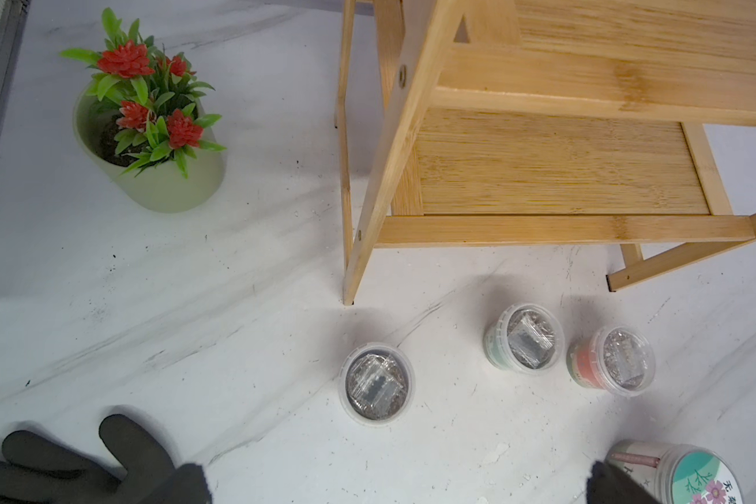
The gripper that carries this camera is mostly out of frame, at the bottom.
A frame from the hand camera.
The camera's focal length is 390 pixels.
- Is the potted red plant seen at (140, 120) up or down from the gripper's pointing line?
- To aim directly at the potted red plant seen at (140, 120), the end effector must shift, in its own frame, up.
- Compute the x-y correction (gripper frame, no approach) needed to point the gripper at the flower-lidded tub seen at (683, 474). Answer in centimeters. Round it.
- Move the gripper 26 cm right and 23 cm down.
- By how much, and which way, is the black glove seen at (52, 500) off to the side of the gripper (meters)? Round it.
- 0.28 m left, approximately.
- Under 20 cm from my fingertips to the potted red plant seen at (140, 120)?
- No
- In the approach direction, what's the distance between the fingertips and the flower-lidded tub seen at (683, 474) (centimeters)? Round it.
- 18 cm along the approach axis.
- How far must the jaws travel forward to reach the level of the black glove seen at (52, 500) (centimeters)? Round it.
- Roughly 14 cm ahead of the tips.
